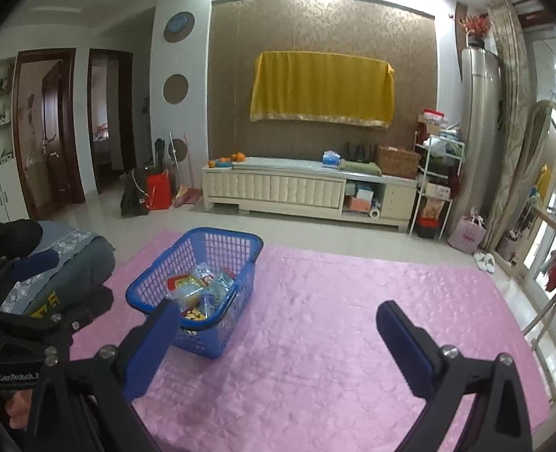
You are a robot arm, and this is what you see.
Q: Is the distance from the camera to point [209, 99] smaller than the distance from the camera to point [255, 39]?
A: No.
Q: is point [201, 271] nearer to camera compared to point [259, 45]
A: Yes.
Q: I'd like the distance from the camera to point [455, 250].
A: 1.46m.
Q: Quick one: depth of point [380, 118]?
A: 1.60m.
